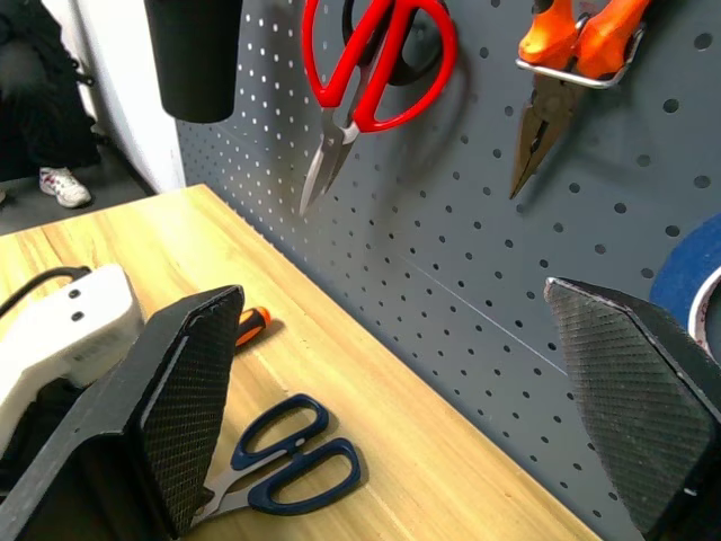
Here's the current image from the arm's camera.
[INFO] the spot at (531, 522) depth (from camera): 0.295 metres
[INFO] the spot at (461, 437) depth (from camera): 0.342 metres
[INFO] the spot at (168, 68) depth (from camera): 0.366 metres
